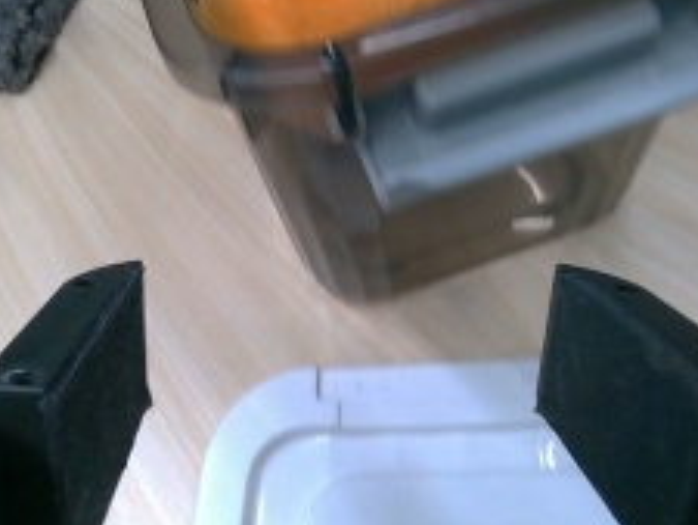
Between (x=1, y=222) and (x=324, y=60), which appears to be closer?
(x=324, y=60)

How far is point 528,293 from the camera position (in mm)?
252

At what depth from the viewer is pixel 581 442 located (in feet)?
0.31

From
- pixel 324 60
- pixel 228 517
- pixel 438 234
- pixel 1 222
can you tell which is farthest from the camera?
pixel 1 222

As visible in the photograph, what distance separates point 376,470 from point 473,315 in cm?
7.1

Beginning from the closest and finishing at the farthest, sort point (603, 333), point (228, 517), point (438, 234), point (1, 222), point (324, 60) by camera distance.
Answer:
point (603, 333), point (324, 60), point (228, 517), point (438, 234), point (1, 222)

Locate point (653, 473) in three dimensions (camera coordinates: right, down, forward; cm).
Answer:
(3.4, 2.4, 8.0)

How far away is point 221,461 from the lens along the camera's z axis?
0.21m

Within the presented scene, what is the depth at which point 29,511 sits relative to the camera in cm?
6.6

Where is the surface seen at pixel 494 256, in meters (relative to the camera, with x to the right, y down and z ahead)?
(0.053, -0.002, 0.258)

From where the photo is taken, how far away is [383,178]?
15.2 cm

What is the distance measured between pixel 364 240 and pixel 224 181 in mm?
111

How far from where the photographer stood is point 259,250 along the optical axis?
10.93 inches

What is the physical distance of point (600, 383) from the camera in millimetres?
91

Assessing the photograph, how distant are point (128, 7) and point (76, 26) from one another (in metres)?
0.03

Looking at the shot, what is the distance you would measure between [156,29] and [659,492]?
13.6 centimetres

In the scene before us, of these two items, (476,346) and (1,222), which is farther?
(1,222)

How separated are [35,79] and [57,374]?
1.152 feet

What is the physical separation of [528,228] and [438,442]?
8.4 centimetres

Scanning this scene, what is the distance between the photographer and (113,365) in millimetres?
82

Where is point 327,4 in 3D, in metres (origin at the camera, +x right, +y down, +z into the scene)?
(-0.007, -0.081, 0.211)

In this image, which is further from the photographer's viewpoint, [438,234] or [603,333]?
[438,234]

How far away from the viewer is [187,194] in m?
0.30
